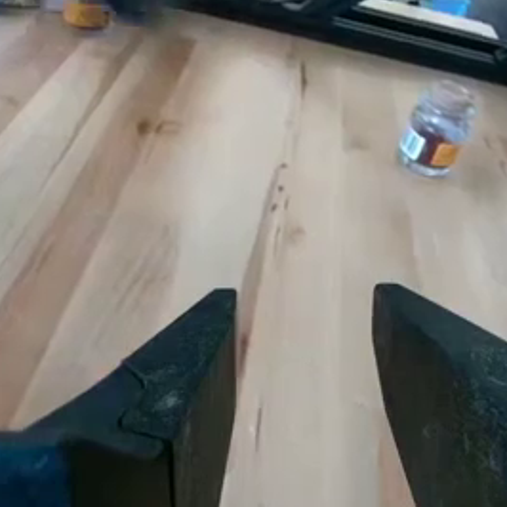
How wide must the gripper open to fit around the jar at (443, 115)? 4.3 cm
